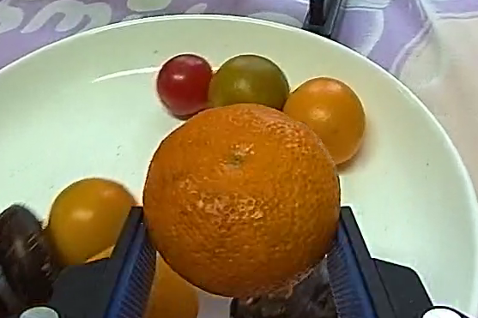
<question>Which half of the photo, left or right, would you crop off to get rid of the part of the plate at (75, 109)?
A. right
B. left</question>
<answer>B. left</answer>
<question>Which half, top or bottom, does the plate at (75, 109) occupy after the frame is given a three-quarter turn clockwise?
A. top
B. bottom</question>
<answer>B. bottom</answer>
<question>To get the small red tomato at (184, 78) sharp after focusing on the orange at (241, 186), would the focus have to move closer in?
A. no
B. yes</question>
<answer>A. no</answer>
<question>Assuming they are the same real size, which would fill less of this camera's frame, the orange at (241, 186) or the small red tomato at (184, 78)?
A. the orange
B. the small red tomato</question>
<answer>B. the small red tomato</answer>
